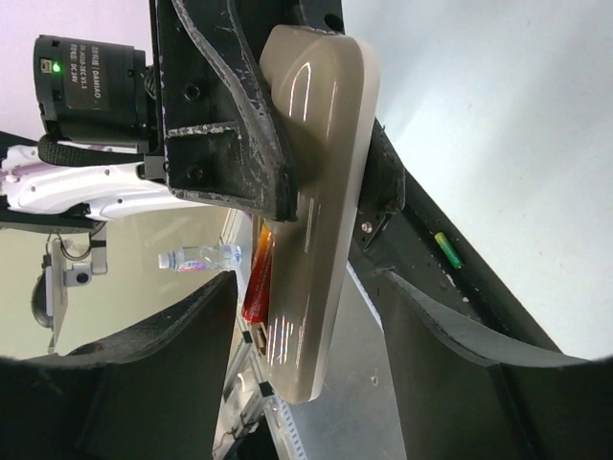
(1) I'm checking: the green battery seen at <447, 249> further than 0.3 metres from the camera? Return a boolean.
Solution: True
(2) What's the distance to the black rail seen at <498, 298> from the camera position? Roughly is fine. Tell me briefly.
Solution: Approximately 0.35 metres.
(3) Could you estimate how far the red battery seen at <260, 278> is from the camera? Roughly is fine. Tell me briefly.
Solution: Roughly 0.14 metres from the viewpoint.
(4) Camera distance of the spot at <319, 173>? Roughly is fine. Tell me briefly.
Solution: Looks like 0.10 metres.
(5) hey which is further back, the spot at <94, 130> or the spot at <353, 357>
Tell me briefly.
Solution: The spot at <353, 357> is deeper.
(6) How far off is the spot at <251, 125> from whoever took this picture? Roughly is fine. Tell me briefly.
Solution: 0.09 metres.
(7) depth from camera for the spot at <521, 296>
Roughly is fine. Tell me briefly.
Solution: Roughly 0.33 metres from the viewpoint.
